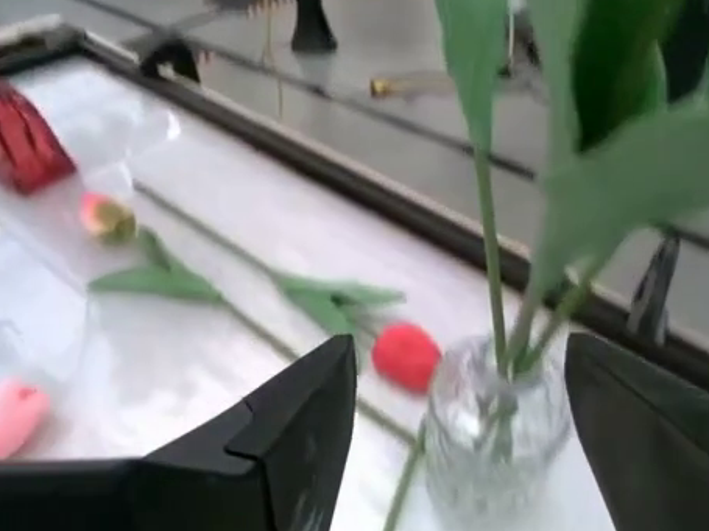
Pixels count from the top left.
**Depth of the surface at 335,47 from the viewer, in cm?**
286.1 cm

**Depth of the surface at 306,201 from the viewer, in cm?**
44.5 cm

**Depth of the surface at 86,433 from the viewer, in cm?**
30.2 cm

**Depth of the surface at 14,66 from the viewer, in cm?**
65.6 cm

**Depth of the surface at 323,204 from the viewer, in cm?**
44.0 cm

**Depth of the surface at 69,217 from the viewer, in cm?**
45.2 cm

